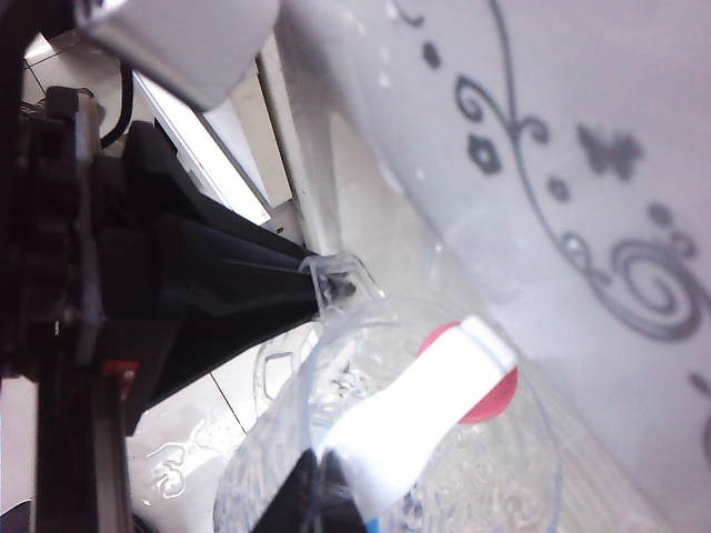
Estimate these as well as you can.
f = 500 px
Input: How far from the camera would you say the spot at x=234, y=182 is?
A: 31.2 in
B: 15.9 in
Output: B
Input: How distant is the spot at x=258, y=214 from the spot at x=656, y=361?
A: 30.2 in
B: 6.6 in
C: 3.1 in
D: 14.1 in
Output: D
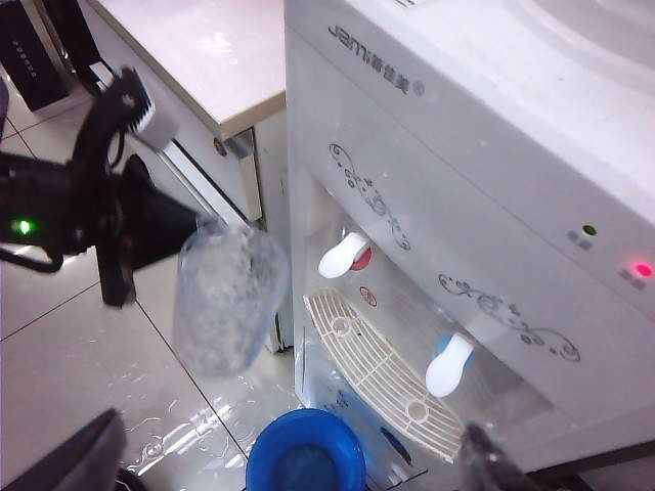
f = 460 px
Input: How far from the camera would you say the spot at x=310, y=75 is?
A: 11.1 in
B: 5.7 in
C: 2.9 in
D: 21.6 in
Output: A
Input: How distant is the spot at x=551, y=208 from the mug at x=228, y=297?
A: 15.5 in
B: 2.2 in
C: 4.2 in
D: 8.1 in
Output: D
